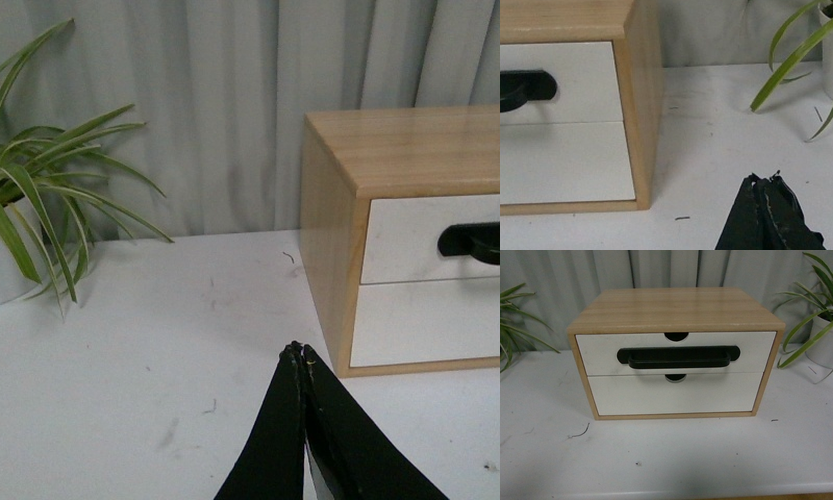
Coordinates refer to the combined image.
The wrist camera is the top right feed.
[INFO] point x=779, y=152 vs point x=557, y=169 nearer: point x=557, y=169
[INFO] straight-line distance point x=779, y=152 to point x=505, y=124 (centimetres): 31.1
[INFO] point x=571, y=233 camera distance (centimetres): 43.2
